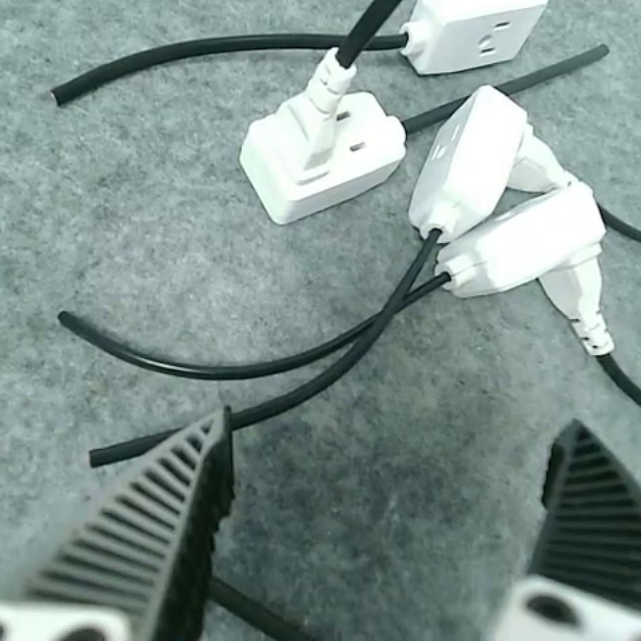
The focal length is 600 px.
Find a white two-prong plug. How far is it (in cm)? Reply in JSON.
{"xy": [329, 146], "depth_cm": 17.5}
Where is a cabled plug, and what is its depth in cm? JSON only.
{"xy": [545, 233], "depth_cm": 19.1}
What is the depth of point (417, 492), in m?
0.186
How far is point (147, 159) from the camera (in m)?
0.194
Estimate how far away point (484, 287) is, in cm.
19.4
